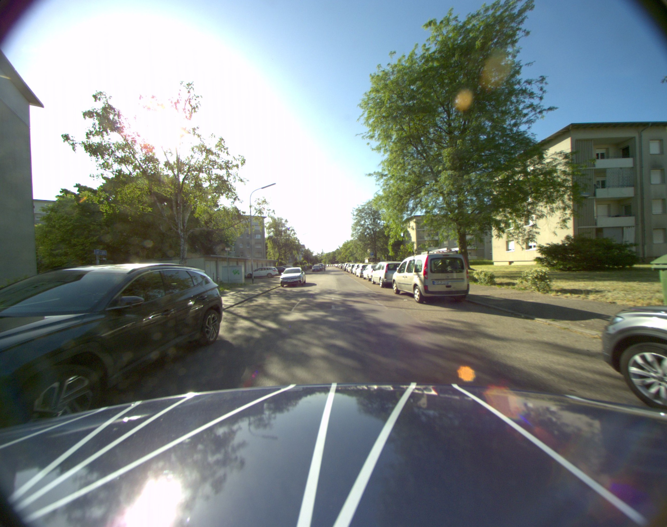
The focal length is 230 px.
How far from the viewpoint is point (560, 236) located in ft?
75.3

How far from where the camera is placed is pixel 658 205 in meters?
22.0

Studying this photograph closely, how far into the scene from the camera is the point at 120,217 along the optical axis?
2038cm

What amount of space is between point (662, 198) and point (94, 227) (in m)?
60.4

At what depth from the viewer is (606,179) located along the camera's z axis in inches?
867

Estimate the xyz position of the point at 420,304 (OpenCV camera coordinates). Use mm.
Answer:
(3078, 1363, 8397)

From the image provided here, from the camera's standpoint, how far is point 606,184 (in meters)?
23.4

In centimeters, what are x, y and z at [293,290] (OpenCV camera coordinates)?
(-275, 163, 1554)

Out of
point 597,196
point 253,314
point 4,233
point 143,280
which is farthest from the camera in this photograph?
point 597,196

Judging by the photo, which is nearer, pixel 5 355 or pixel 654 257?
pixel 5 355

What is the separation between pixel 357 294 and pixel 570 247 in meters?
16.7

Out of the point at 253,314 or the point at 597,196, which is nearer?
the point at 253,314

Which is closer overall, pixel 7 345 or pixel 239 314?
pixel 7 345

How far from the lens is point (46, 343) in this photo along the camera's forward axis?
2176 mm

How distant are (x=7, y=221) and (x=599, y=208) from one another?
1970 inches

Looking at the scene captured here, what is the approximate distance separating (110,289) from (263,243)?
69.3 meters

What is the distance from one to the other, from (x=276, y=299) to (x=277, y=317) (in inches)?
158

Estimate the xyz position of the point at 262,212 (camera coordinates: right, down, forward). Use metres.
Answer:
(-6.77, -4.98, 21.84)

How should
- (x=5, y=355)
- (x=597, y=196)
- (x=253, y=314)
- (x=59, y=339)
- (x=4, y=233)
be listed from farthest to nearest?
(x=597, y=196) → (x=4, y=233) → (x=253, y=314) → (x=59, y=339) → (x=5, y=355)

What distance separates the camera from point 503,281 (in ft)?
40.3

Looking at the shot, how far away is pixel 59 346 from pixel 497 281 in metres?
15.4

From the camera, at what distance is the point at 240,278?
1988 cm

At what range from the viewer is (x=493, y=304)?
7.85 m
